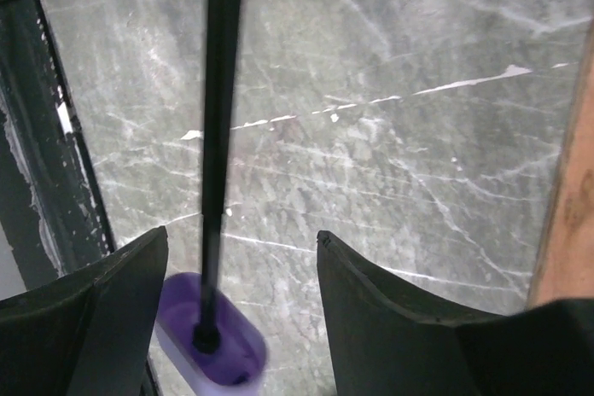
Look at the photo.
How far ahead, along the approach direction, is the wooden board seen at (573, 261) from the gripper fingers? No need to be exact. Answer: The wooden board seen at (573, 261) is 10 centimeters ahead.
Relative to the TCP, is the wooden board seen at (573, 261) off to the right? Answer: yep
